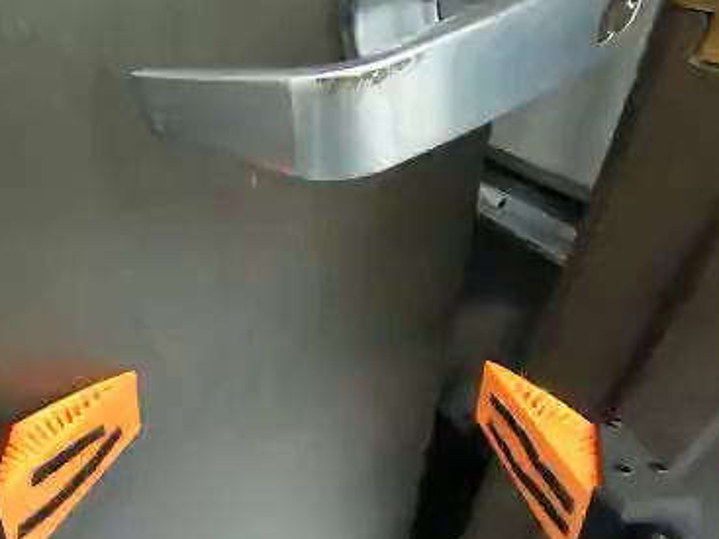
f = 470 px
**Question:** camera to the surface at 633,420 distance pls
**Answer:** approximately 26.0 cm

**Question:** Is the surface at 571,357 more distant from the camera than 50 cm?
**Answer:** no

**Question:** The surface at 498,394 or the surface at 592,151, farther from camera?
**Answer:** the surface at 592,151

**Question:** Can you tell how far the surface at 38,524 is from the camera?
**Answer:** approximately 11.9 cm

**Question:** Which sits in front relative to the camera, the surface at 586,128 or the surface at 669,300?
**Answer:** the surface at 669,300

